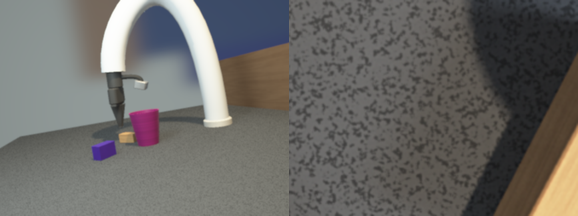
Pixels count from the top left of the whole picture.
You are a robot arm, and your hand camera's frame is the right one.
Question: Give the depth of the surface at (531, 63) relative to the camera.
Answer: 0.155m

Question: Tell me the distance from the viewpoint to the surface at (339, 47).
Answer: 0.155m

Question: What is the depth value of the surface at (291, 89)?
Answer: 0.158m

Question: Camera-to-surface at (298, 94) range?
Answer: 0.158m

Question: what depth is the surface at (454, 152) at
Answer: 0.161m

